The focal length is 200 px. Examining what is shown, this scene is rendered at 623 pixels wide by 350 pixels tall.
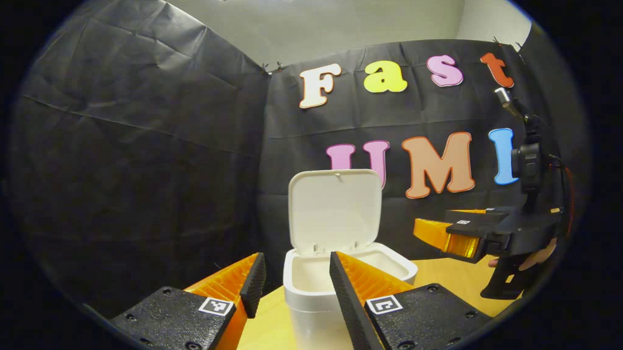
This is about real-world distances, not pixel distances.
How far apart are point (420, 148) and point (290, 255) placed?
0.748 meters

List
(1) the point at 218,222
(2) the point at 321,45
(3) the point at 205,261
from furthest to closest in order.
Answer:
(2) the point at 321,45 → (1) the point at 218,222 → (3) the point at 205,261

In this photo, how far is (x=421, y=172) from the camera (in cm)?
79.0

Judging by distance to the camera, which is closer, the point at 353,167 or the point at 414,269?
the point at 414,269

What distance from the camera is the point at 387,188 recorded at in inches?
34.33

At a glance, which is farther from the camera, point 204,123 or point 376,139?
point 376,139

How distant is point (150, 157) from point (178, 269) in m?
0.440

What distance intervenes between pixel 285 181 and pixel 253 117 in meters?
0.437

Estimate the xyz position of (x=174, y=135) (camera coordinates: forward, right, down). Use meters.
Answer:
(0.509, -0.447, -0.140)

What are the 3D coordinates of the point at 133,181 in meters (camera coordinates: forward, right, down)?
(0.367, -0.485, 0.034)

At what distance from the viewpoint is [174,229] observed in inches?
19.61

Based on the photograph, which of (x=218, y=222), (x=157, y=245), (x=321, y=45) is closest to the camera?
(x=157, y=245)

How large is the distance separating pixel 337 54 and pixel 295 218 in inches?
43.34

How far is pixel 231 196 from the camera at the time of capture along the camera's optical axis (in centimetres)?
80.8

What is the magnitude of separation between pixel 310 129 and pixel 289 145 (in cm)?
15.5

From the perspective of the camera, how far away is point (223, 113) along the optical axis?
0.741m

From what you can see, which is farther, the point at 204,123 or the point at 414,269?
the point at 204,123

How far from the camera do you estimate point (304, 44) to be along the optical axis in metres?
1.705

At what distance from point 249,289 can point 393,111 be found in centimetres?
96.0

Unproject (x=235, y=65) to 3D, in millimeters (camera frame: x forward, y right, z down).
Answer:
(775, -378, -623)

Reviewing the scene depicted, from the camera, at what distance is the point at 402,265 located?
0.291m

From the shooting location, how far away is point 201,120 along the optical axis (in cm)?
62.1

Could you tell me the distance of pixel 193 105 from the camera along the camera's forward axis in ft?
1.884
